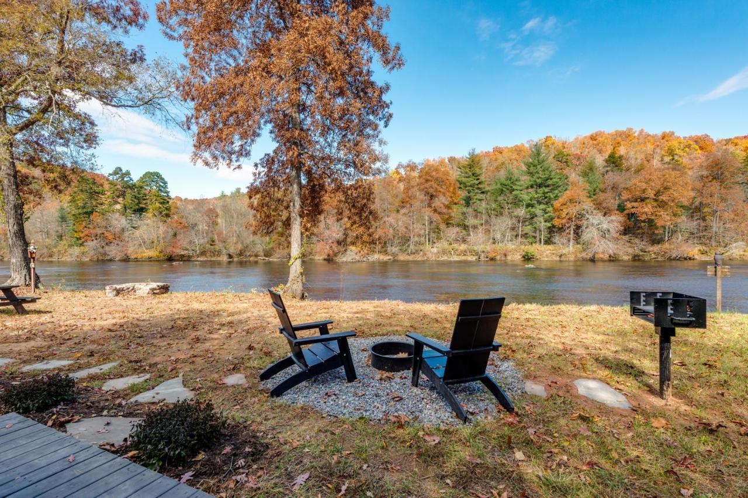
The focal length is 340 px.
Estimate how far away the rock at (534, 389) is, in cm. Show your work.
Edges: (524, 388), (546, 393)
Physical size ≈ 24.5 cm
Size in the image = √((546 − 524)² + (393 − 388)²) = 23 px
Depth = focal length × physical size ÷ size in the image = 340 × 24.5 ÷ 23 = 362.2 cm
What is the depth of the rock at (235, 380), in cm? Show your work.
Edges: (222, 380), (245, 378)
Physical size ≈ 26.2 cm
Size in the image = √((245 − 222)² + (380 − 378)²) = 23 px
Depth = focal length × physical size ÷ size in the image = 340 × 26.2 ÷ 23 = 387.3 cm
